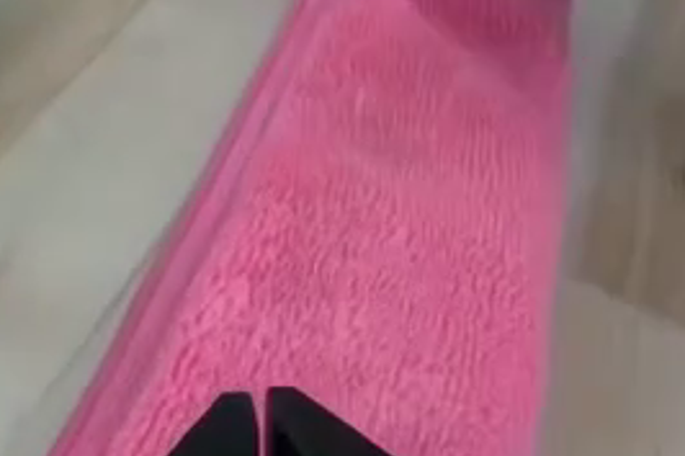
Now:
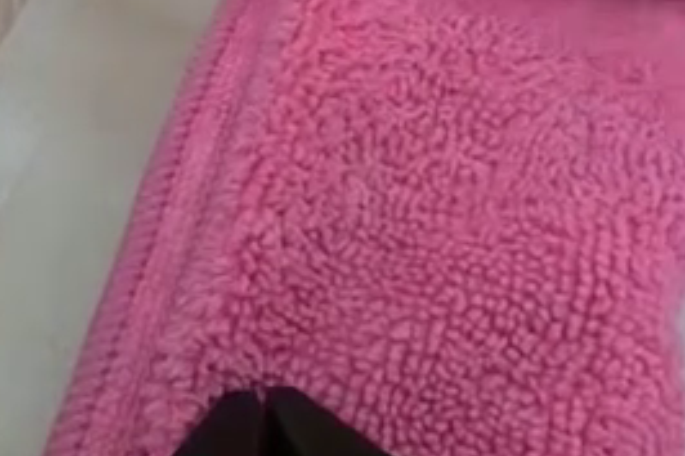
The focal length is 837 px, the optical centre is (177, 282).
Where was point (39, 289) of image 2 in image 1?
[171, 73]
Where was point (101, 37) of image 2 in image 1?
out of view
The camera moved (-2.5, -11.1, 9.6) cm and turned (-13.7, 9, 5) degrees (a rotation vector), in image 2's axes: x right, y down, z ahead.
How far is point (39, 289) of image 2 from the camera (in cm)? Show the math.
Match in image 1: (171, 73)
Lens distortion: small
With the camera's turn undone = (171, 73) rotated by (13.7, -9, -5) degrees = (1, -156)
Disparity in y = -156 - 289 = -445 px
Pixels from centre = -156 - 282 = -438 px
Depth = (focal length · move down - pixels from centre · move ahead) / disparity = (837 · (-11.1) - (-438) · 9.6) / (-445) = (-9290.7 - (-4204.8)) / (-445) = -5085.9 / (-445) = 11.4 cm
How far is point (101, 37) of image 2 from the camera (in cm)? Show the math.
Match in image 1: out of view, so can't triangulate
Depth ≈ 13.3 cm
